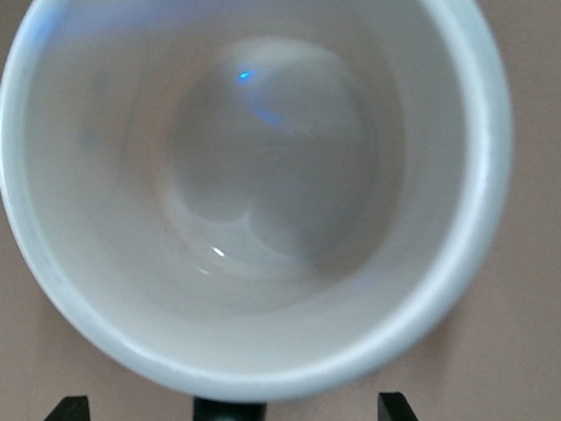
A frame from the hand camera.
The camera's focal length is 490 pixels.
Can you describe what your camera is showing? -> I'm looking down into a pale, round, cup-like container with shiny reflections inside, set against a plain brownish surface, with dark gripper tips at the bottom edge.
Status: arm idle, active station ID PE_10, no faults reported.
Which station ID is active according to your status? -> The active station ID is PE_10.
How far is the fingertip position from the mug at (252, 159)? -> 8.2 cm
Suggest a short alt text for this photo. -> Round vessel seen from above
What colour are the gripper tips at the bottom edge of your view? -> Black
